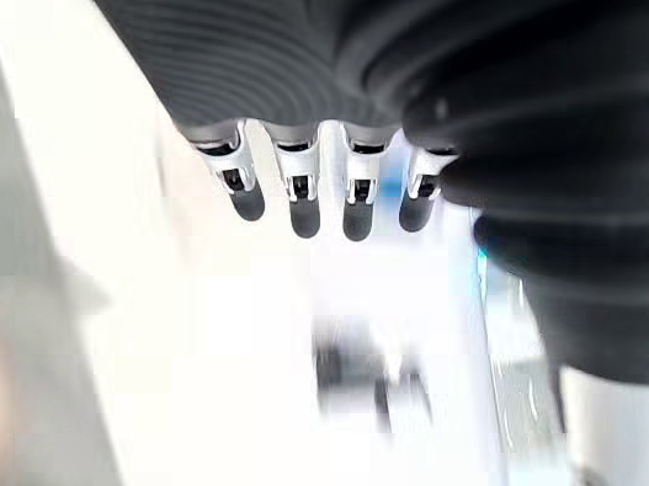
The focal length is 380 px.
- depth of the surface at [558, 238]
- Maybe 6.1cm.
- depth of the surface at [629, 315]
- Maybe 5.5cm.
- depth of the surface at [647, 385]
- Maybe 5.7cm.
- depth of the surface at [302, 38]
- Maybe 6.4cm.
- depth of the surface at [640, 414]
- Maybe 5.9cm.
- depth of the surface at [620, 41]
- Maybe 4.3cm.
